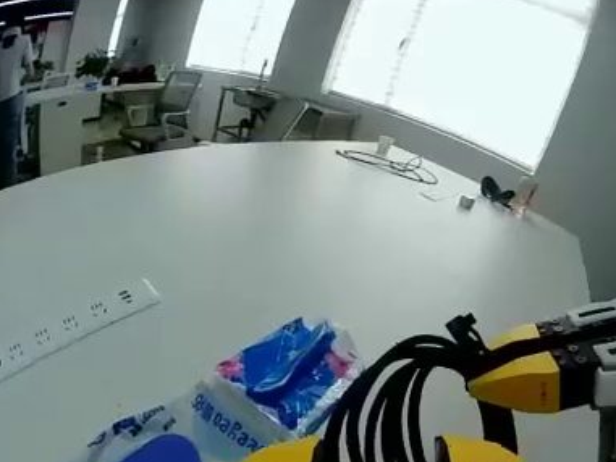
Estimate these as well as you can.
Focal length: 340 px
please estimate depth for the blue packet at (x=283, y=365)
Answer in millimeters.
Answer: 312 millimeters
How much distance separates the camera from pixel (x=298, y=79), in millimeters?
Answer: 2800 millimeters
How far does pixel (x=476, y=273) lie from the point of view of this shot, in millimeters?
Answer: 633 millimeters
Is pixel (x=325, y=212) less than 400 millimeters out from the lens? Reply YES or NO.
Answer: NO
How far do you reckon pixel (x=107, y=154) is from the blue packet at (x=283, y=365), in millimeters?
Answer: 3581 millimeters
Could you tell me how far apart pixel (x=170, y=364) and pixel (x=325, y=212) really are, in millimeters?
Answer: 499 millimeters
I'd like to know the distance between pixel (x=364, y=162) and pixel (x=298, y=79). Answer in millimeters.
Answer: 1892 millimeters
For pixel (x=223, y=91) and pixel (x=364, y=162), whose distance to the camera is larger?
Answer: Pixel (x=223, y=91)
